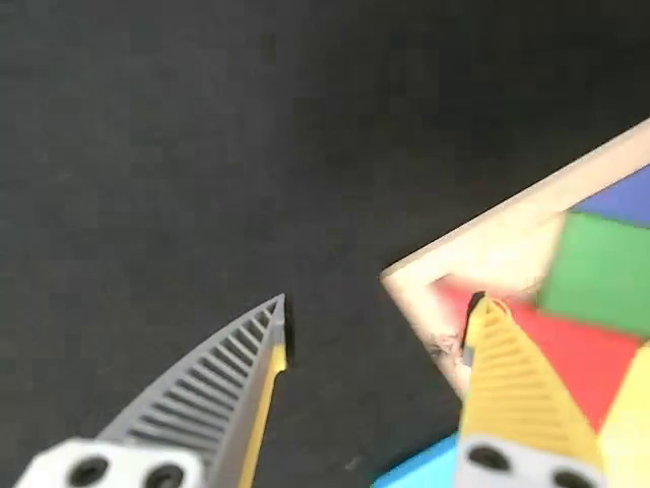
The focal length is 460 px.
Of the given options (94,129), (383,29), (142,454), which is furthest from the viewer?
(94,129)

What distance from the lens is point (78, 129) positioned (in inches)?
6.53

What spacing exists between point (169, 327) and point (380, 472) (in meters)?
0.10

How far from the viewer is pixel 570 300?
155mm

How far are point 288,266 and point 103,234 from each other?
72mm

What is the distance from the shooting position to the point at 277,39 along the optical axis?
0.483 ft

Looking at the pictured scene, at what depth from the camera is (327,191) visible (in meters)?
0.16

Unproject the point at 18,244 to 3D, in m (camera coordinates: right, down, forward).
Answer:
(-0.117, 0.002, 0.184)

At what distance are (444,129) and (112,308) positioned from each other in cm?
14.2

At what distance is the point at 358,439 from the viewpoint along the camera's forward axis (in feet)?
0.60

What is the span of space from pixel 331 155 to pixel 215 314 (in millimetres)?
76

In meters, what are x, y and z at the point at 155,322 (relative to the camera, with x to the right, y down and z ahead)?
(-0.063, 0.033, 0.183)

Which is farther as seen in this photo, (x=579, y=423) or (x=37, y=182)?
(x=37, y=182)

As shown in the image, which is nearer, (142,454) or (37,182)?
(142,454)

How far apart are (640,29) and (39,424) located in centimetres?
27.1

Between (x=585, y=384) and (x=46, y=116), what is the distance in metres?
0.21

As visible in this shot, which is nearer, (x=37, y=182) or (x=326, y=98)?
(x=326, y=98)

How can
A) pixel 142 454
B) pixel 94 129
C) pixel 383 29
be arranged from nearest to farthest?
pixel 142 454 → pixel 383 29 → pixel 94 129

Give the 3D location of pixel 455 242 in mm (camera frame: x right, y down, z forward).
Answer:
(47, 1, 155)

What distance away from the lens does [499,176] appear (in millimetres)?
150

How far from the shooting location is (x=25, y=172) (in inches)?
6.88

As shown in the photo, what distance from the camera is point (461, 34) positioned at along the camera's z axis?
0.457ft

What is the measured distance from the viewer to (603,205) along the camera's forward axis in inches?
5.70
